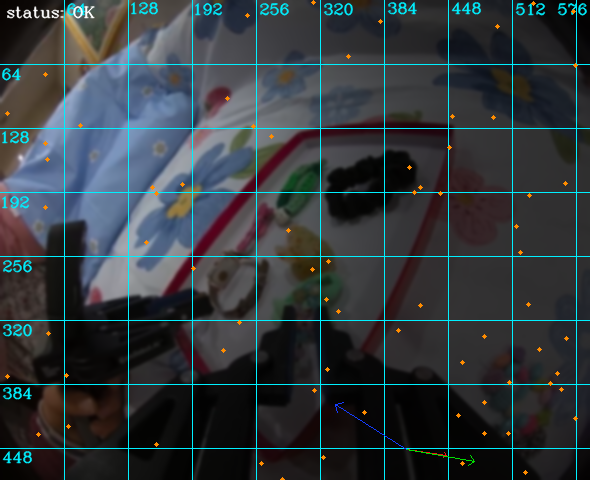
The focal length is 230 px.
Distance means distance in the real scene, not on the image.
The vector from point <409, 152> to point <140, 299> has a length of 30.6 cm.
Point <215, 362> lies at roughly 16.0 cm from the camera.
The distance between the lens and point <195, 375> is 6.4 cm.
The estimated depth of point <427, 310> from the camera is 11.4 cm.
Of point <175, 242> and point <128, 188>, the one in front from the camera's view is point <175, 242>.
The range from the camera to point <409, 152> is 19.9 cm.
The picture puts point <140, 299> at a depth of 18.0 cm.
